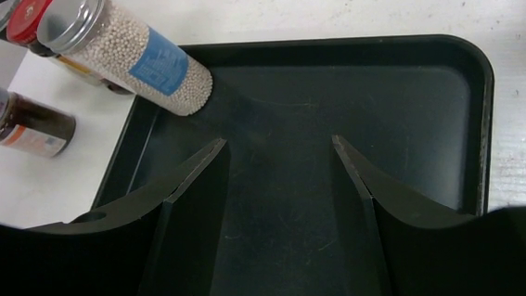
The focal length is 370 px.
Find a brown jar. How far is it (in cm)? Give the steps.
Location: (30, 127)
Edges: (18, 150), (36, 102)
Size in the image = sqrt((36 - 18)^2 + (150 - 102)^2) = 51 px
Real size: about 5.9 cm
Distance = focal length * real size / size in the image = 370 * 5.9 / 51 = 42.8 cm
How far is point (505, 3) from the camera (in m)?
0.277
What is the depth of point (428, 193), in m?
0.248
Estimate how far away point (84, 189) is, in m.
0.411
